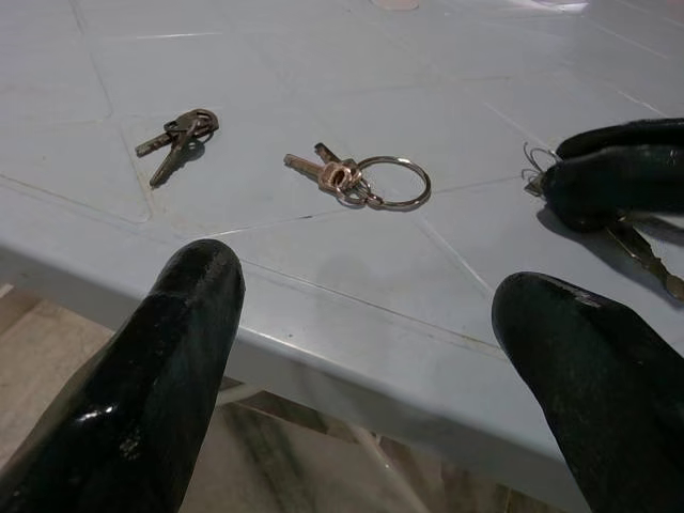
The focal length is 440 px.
1. the depth at the surface at (623,348) (cm)?
About 6.7 cm
2. what is distance of the surface at (314,60) to the camera
I need it in cm.
About 32.1 cm
3. The surface at (282,291) — depth (cm)?
About 17.8 cm
4. How far away does the surface at (185,172) sit from the point where this was shot (cm)?
About 22.5 cm
5. From the camera, how far is the surface at (57,84) (cm)?
About 27.4 cm
6. The surface at (518,243) — depth (cm)?
About 20.4 cm
